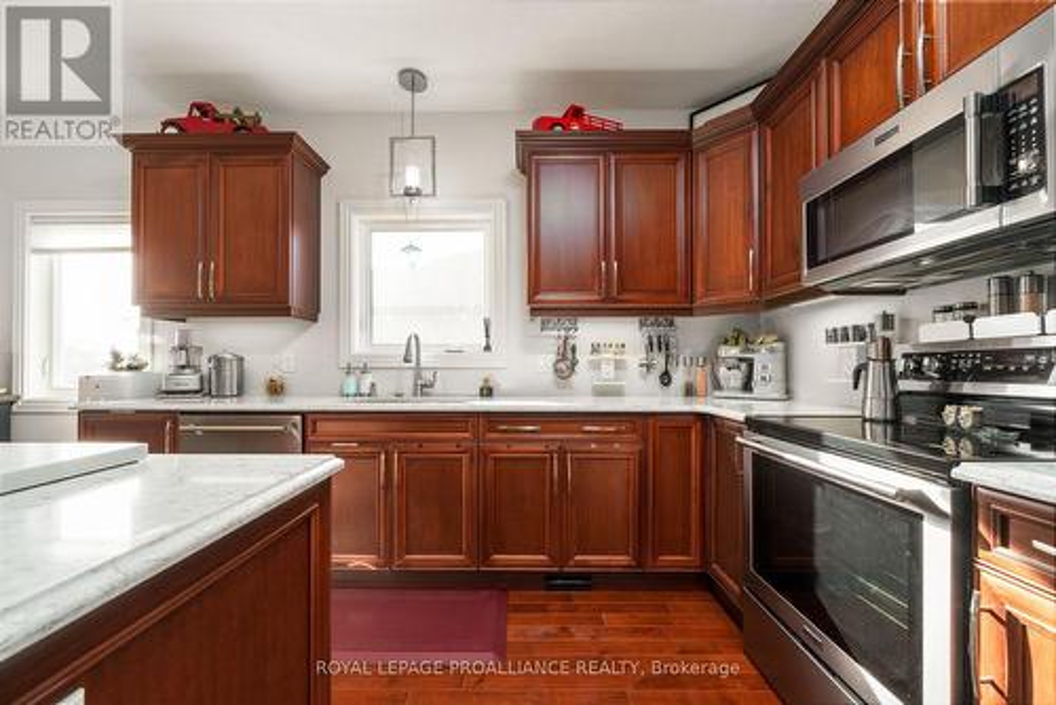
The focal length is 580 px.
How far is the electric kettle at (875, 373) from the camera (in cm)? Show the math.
Endpoints: (876, 334), (876, 421)
Actual size: about 28.8 cm
Size in pixels = 421 - 334 = 87 px
Depth = focal length * actual size / size in pixels = 580 * 28.8 / 87 = 192.0 cm
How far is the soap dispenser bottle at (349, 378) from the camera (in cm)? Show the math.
Endpoints: (349, 363), (349, 397)
Actual size: about 19.7 cm
Size in pixels = 397 - 363 = 34 px
Depth = focal length * actual size / size in pixels = 580 * 19.7 / 34 = 336.1 cm
